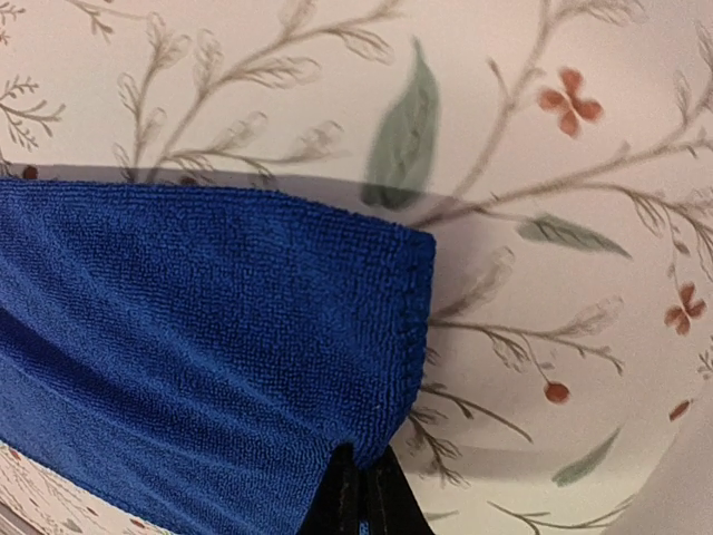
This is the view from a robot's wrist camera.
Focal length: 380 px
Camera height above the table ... 3 inches
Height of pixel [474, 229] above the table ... 0 inches
